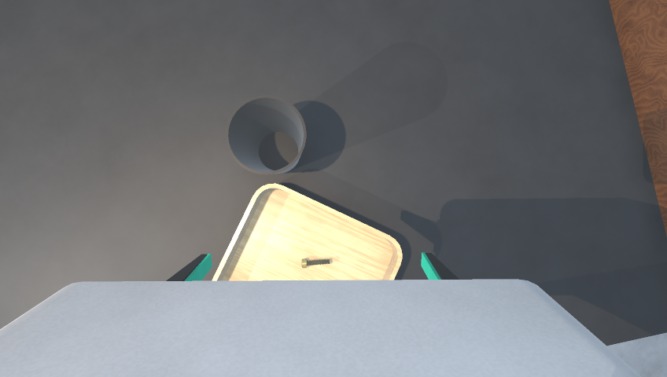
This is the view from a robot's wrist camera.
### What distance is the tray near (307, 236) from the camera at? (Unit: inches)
19.2

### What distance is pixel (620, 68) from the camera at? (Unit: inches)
20.4

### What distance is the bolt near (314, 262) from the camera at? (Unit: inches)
18.8

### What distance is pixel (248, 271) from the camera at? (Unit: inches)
19.0

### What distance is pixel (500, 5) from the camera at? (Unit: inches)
20.4

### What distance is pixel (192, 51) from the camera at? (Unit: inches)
19.7

